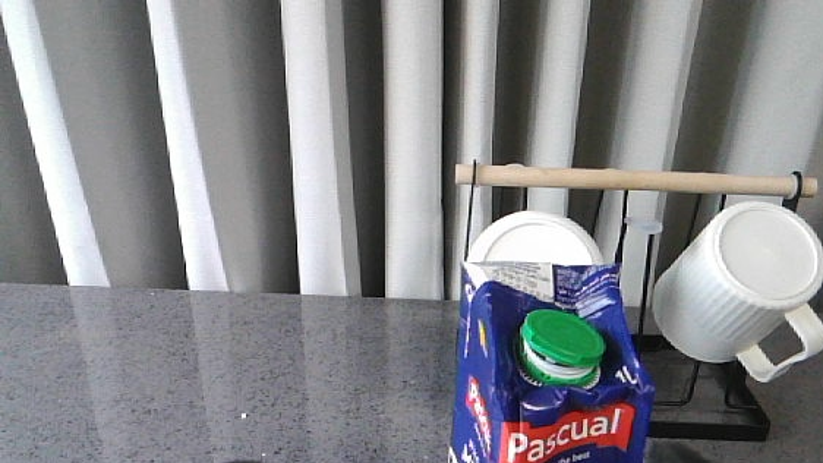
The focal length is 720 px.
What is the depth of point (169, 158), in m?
0.674
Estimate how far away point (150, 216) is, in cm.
68.7
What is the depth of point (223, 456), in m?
0.482
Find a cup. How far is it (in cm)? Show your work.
Position in the image: (747, 277)
Edges: (699, 359), (813, 233)
Span in pixels = √((813 - 699)² + (359 - 233)²) = 170 px
Physical span ≈ 11.3 cm
Distance from the camera = focal length · physical span / span in pixels = 720 · 11.3 / 170 = 47.9 cm
